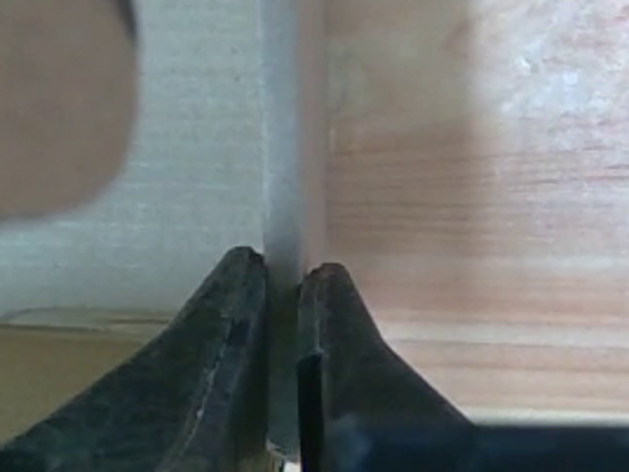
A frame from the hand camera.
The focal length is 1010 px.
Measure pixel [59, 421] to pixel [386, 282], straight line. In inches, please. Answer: About 4.6 in.
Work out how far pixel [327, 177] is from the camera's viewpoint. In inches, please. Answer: About 7.5 in.
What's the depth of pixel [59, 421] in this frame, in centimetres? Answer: About 8.6 cm.
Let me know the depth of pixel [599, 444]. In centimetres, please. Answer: About 3.4 cm.
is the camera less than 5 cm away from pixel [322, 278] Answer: Nope.
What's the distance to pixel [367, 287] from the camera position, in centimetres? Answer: About 19.8 cm.
